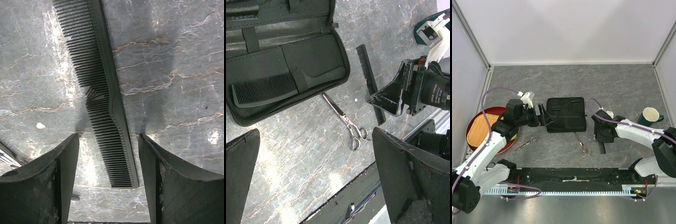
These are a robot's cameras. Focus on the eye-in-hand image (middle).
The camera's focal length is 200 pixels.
How far ahead of the fingertips is the open black case seen at 305,22, measured along the gripper's pointing direction?
218 mm.
Determine if the end effector, advanced 200 mm along its pointing direction, would still be short of the tapered-handle comb seen at 265,90. True or false?
False.
Do we move right or left to line up with the open black case seen at 305,22?
Left.
